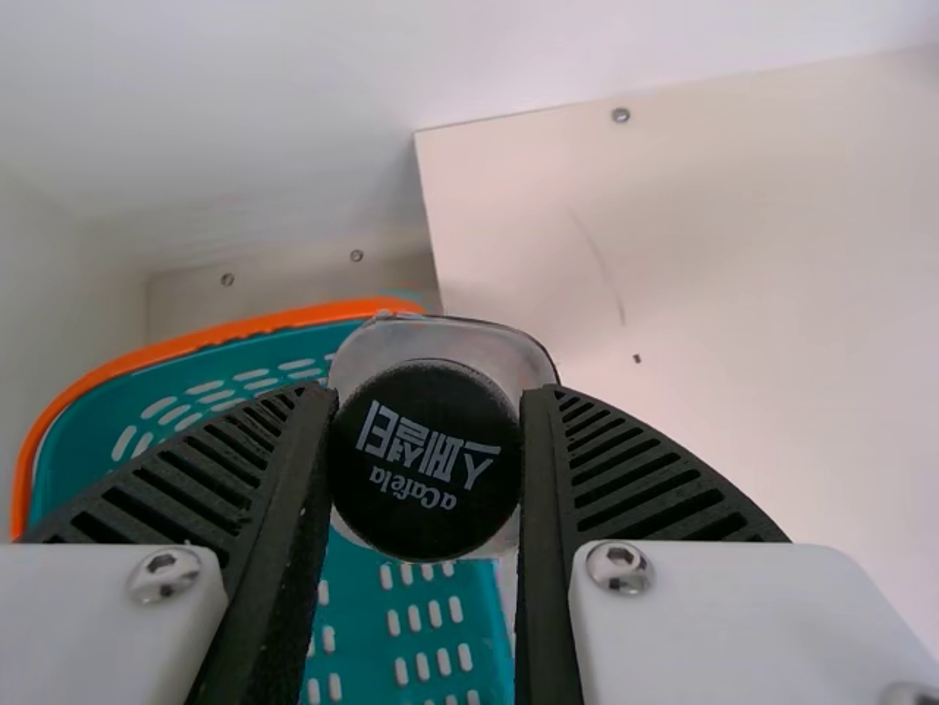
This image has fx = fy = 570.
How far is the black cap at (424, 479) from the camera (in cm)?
11.1
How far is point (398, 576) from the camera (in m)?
0.49
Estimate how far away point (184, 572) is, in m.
0.07
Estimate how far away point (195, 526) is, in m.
0.08
